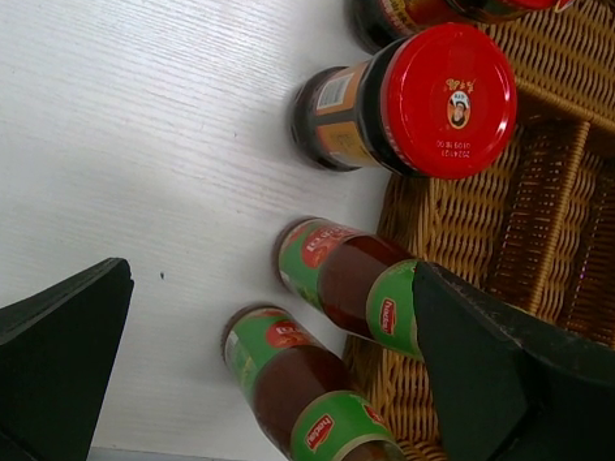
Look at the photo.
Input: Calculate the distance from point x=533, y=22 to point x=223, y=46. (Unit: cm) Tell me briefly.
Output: About 24 centimetres, straight-line.
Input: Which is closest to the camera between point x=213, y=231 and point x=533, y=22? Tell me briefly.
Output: point x=213, y=231
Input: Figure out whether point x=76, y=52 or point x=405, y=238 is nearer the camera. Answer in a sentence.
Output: The closer one is point x=76, y=52.
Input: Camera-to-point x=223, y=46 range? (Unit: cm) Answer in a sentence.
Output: The depth is 31 centimetres.
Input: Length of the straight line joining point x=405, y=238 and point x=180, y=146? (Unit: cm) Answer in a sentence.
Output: I get 15 centimetres.
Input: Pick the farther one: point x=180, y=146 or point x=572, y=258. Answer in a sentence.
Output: The more distant is point x=572, y=258.
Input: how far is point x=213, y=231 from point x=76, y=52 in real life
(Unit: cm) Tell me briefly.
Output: About 13 centimetres, straight-line.
